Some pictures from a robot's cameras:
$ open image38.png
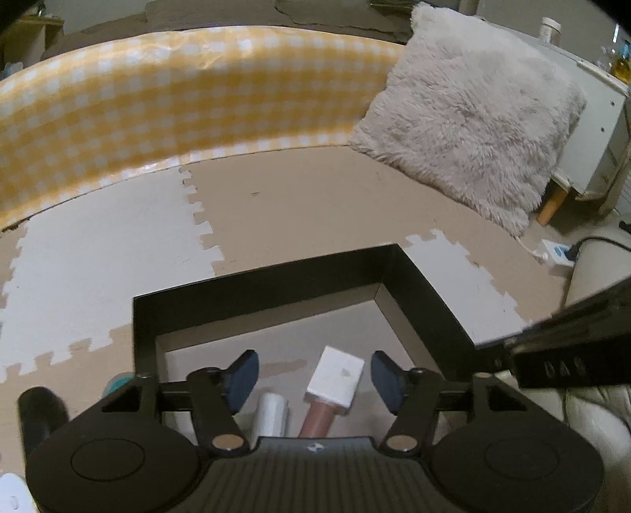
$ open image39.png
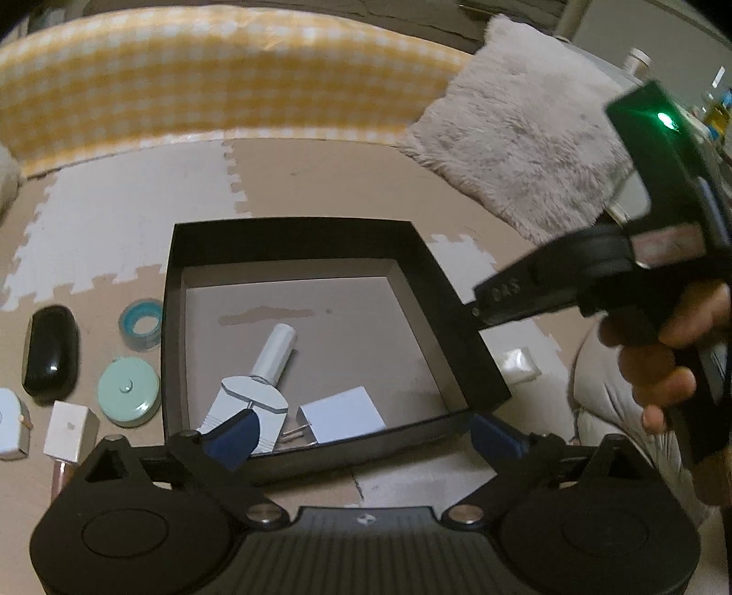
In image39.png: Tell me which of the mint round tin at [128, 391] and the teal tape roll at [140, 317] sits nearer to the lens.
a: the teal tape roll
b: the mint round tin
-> b: the mint round tin
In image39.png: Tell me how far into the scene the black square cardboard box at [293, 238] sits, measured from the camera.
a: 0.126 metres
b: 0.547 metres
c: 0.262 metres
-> c: 0.262 metres
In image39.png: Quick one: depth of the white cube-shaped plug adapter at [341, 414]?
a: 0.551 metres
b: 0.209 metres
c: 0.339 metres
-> b: 0.209 metres
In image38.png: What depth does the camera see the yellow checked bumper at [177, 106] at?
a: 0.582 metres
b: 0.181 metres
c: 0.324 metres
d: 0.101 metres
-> c: 0.324 metres
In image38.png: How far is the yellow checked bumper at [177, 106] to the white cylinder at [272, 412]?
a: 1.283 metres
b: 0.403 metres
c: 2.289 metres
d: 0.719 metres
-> b: 0.403 metres
